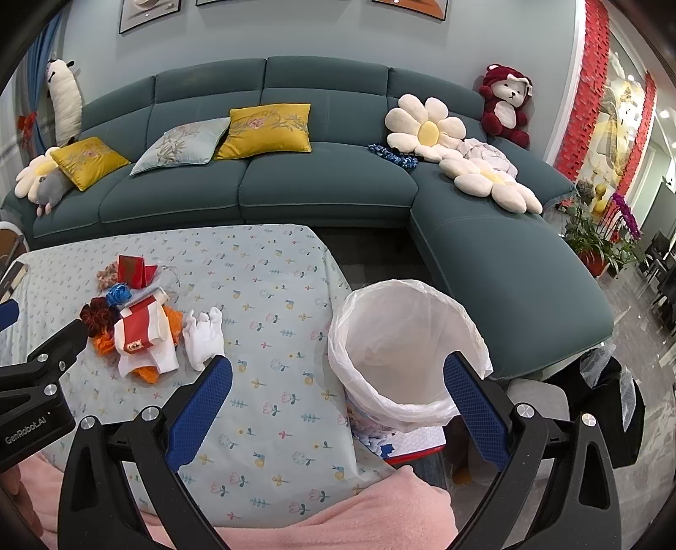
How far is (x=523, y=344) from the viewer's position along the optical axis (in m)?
0.508

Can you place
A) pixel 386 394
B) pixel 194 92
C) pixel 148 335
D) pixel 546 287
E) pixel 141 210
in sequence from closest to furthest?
pixel 148 335 < pixel 386 394 < pixel 546 287 < pixel 141 210 < pixel 194 92

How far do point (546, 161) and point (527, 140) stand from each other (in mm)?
219

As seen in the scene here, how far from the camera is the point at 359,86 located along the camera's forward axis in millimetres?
1193

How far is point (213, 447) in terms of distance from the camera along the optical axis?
0.846 feet

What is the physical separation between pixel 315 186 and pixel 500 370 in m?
0.842

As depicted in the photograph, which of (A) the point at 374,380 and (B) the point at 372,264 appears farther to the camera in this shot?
(B) the point at 372,264

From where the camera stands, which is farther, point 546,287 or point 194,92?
point 194,92

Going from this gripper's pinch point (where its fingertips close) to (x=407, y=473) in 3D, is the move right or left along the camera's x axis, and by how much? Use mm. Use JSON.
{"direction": "right", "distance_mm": 88}

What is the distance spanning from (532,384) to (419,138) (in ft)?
4.332

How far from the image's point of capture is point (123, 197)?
0.788 metres

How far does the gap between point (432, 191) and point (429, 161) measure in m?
0.371

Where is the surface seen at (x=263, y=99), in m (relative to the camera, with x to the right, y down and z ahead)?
(-0.417, -1.014, 1.136)

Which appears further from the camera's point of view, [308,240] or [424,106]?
[424,106]

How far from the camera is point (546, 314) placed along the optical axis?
544 millimetres

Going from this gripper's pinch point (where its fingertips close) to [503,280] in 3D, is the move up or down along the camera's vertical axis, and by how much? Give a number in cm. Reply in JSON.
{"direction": "up", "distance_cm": 4.8}

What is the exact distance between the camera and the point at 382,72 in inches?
45.51

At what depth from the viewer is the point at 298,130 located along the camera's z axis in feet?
3.334

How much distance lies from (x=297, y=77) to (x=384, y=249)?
1097 mm

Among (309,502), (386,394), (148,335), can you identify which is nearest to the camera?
(309,502)

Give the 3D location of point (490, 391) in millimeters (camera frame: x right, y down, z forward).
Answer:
(55, 39, 79)

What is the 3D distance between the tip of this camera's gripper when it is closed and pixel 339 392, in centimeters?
23.6

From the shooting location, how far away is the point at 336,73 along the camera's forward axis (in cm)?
112.9

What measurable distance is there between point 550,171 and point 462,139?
583 mm

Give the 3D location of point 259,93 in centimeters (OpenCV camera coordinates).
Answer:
(-45.1, -106.9, 113.1)

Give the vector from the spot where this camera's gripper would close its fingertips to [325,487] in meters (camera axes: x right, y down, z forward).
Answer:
(-0.019, 0.206, 0.116)

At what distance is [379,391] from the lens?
482 millimetres
